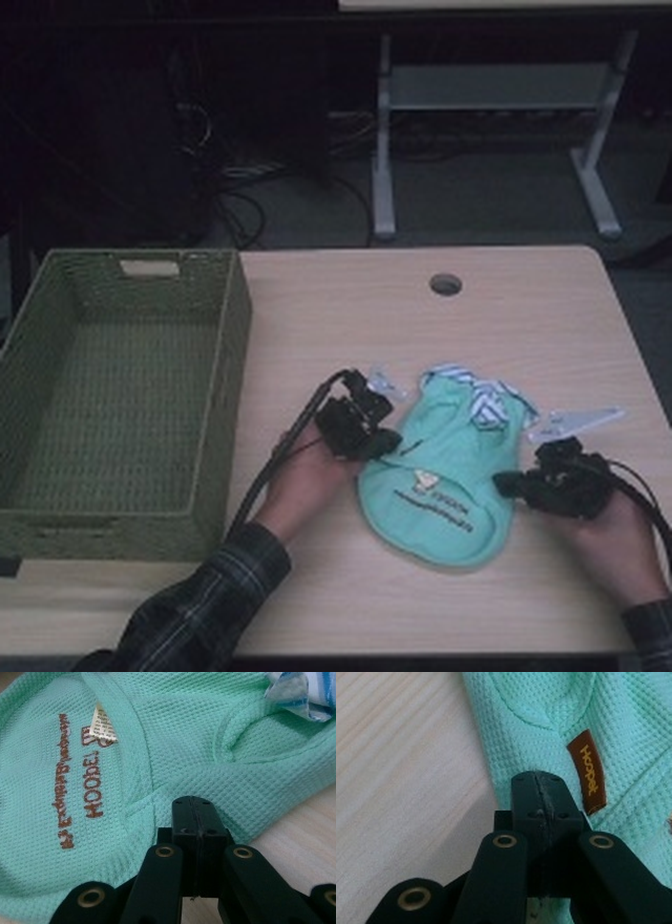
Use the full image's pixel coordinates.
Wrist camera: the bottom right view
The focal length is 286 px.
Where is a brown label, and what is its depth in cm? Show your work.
Location: (587, 770)
Opposite edges: (578, 734), (599, 810)
Size in the image = √((599 − 578)² + (810 − 734)²) = 79 px
Real size ≈ 2.7 cm
Depth = focal length × real size / size in the image = 286 × 2.7 / 79 = 9.8 cm
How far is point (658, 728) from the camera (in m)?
0.10
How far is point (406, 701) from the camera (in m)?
0.13
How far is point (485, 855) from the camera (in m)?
0.07
